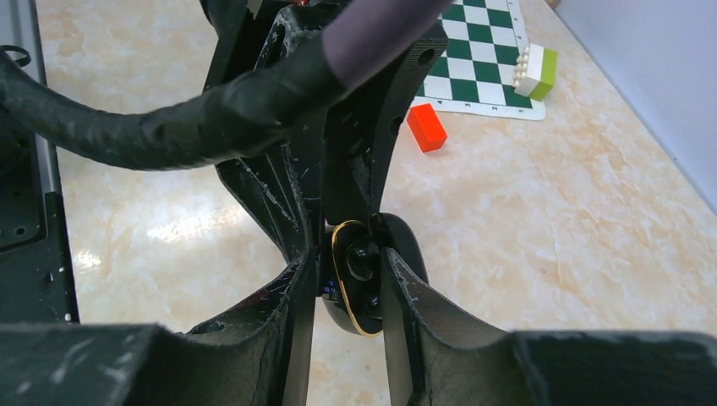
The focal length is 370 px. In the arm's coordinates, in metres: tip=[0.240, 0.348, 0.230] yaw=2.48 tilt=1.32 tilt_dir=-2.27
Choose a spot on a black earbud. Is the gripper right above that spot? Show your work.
Black earbud: pixel (362, 259)
Going straight down, the gripper lands at: (347, 260)
Offset right in the picture ~ 0.006 m
Offset up in the picture ~ 0.001 m
Picture right, in the arm's axes = (cos(yaw), sin(yaw)) = (cos(2.48), sin(2.48)) = (-0.789, 0.614)
Picture up, in the arm's axes = (-sin(yaw), cos(yaw)) = (-0.614, -0.789)
Move = offset right * picture right + offset up * picture up = 0.006 * (-0.789, 0.614) + 0.001 * (-0.614, -0.789) = (-0.005, 0.003) m
New position = tip + move = (0.240, 0.348) + (-0.005, 0.003) = (0.235, 0.351) m
Length of the move = sqrt((-0.005)**2 + 0.003**2) = 0.006 m
Lined up (within 0.02 m)? 0.006 < 0.02, so yes
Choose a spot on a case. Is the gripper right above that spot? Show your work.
Case: pixel (351, 317)
Going straight down, the gripper lands at: (347, 260)
Offset right in the picture ~ 0.004 m
Offset up in the picture ~ -0.021 m
Picture right, in the arm's axes = (cos(yaw), sin(yaw)) = (cos(2.48), sin(2.48)) = (-0.789, 0.614)
Picture up, in the arm's axes = (-sin(yaw), cos(yaw)) = (-0.614, -0.789)
Move = offset right * picture right + offset up * picture up = 0.004 * (-0.789, 0.614) + (-0.021) * (-0.614, -0.789) = (0.010, 0.019) m
New position = tip + move = (0.240, 0.348) + (0.010, 0.019) = (0.250, 0.367) m
Length of the move = sqrt(0.010**2 + 0.019**2) = 0.021 m
Lined up (within 0.02 m)? 0.021 >= 0.02, so no
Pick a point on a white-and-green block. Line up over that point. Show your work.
White-and-green block: pixel (535, 73)
Going straight down, the gripper lands at: (347, 260)
Offset right in the picture ~ 0.262 m
Offset up in the picture ~ 0.313 m
Picture right, in the arm's axes = (cos(yaw), sin(yaw)) = (cos(2.48), sin(2.48)) = (-0.789, 0.614)
Picture up, in the arm's axes = (-sin(yaw), cos(yaw)) = (-0.614, -0.789)
Move = offset right * picture right + offset up * picture up = 0.262 * (-0.789, 0.614) + 0.313 * (-0.614, -0.789) = (-0.399, -0.086) m
New position = tip + move = (0.240, 0.348) + (-0.399, -0.086) = (-0.159, 0.262) m
Length of the move = sqrt((-0.399)**2 + (-0.086)**2) = 0.408 m
Lined up already (within 0.02 m)? 0.408 >= 0.02, so no
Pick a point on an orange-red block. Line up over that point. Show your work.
Orange-red block: pixel (428, 126)
Going straight down, the gripper lands at: (347, 260)
Offset right in the picture ~ 0.113 m
Offset up in the picture ~ 0.219 m
Picture right, in the arm's axes = (cos(yaw), sin(yaw)) = (cos(2.48), sin(2.48)) = (-0.789, 0.614)
Picture up, in the arm's axes = (-sin(yaw), cos(yaw)) = (-0.614, -0.789)
Move = offset right * picture right + offset up * picture up = 0.113 * (-0.789, 0.614) + 0.219 * (-0.614, -0.789) = (-0.224, -0.103) m
New position = tip + move = (0.240, 0.348) + (-0.224, -0.103) = (0.016, 0.245) m
Length of the move = sqrt((-0.224)**2 + (-0.103)**2) = 0.247 m
Lined up already (within 0.02 m)? 0.247 >= 0.02, so no
